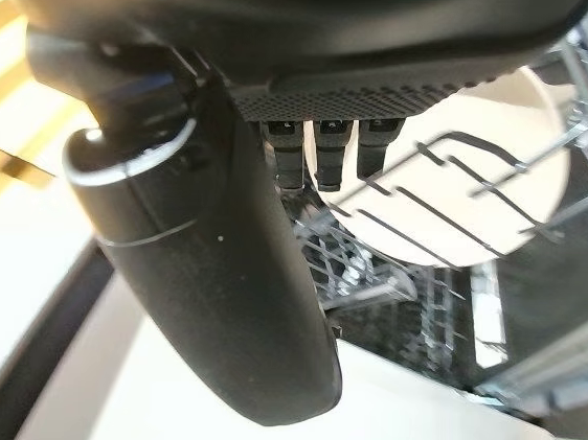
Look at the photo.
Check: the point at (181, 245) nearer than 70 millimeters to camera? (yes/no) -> Yes
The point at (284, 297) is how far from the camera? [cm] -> 7 centimeters
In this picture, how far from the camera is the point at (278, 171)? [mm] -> 169 millimeters
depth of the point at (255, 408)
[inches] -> 3 inches
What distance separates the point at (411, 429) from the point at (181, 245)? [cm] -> 46 centimeters
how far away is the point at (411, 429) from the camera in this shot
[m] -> 0.39 meters
